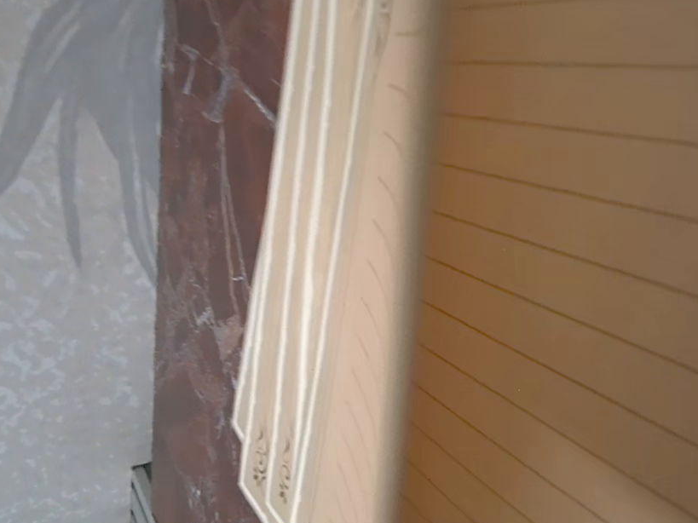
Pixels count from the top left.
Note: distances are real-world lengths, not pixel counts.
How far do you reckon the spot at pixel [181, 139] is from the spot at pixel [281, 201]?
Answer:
139mm
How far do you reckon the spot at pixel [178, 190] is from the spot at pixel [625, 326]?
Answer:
293mm
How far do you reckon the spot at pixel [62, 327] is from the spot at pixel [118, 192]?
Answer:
106mm
